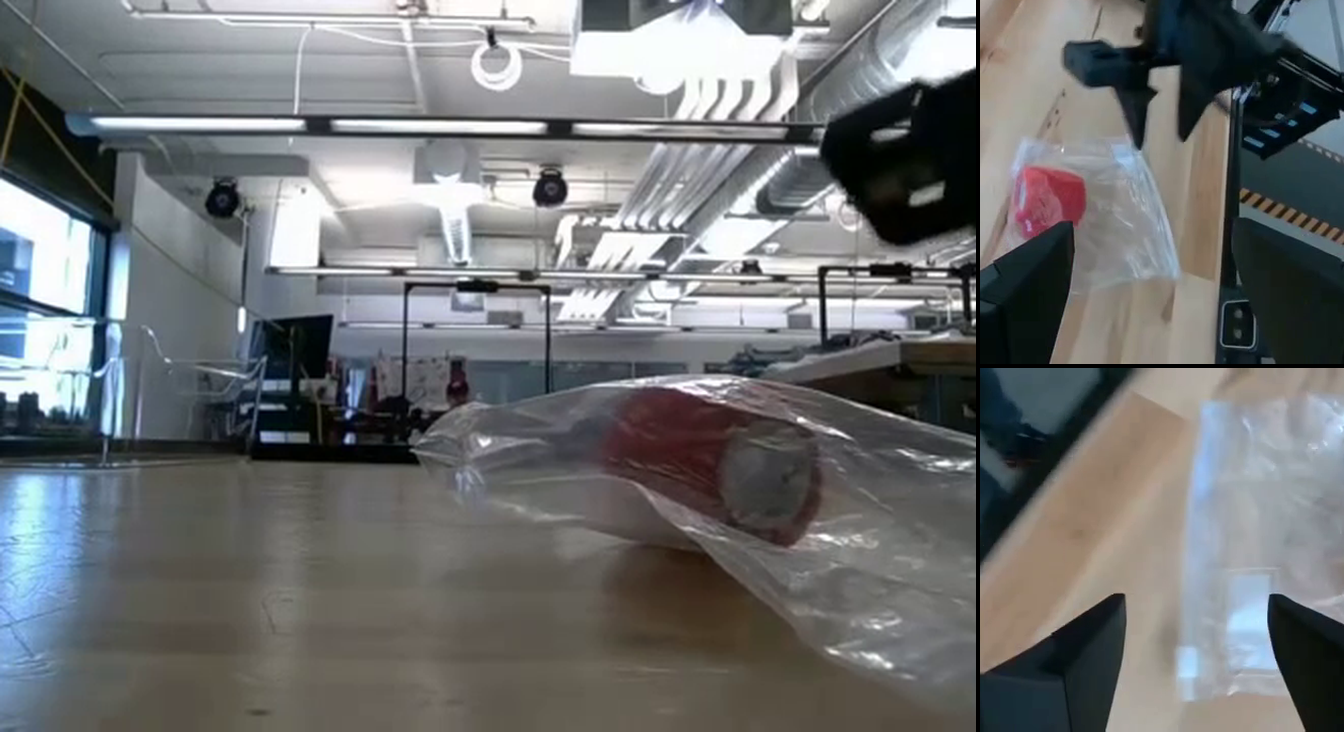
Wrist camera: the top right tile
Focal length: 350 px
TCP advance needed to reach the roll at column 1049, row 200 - 0.191 m
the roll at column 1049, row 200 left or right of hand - left
